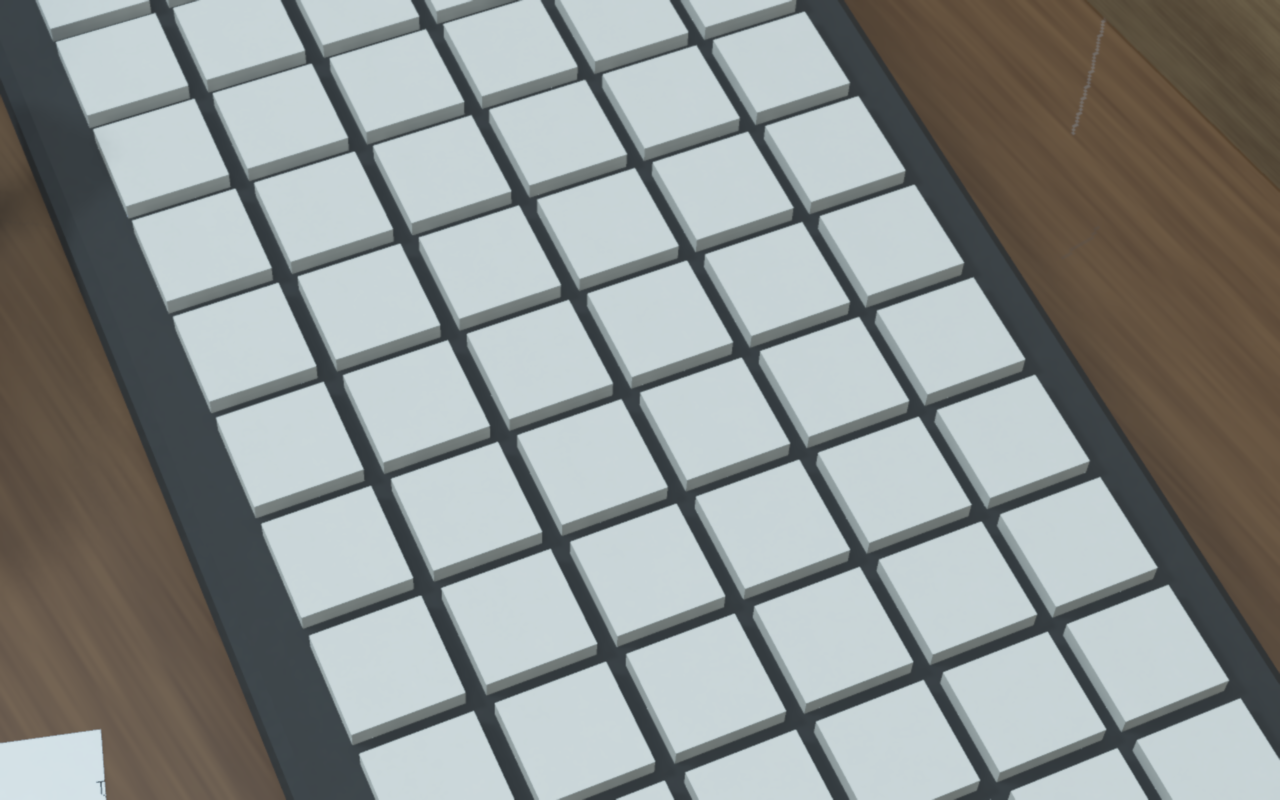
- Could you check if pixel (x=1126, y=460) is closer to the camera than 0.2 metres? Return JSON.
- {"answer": false}
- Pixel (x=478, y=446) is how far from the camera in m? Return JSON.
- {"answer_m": 0.376}
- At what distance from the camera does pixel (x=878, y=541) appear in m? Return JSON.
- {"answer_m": 0.367}
